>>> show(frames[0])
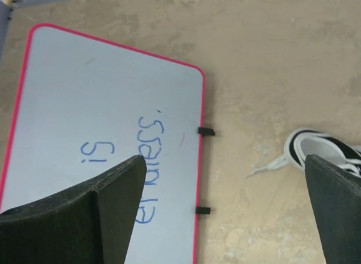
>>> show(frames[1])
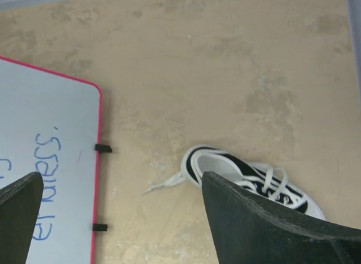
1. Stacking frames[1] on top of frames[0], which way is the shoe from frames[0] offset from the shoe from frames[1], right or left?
right
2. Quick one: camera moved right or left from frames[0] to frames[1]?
right
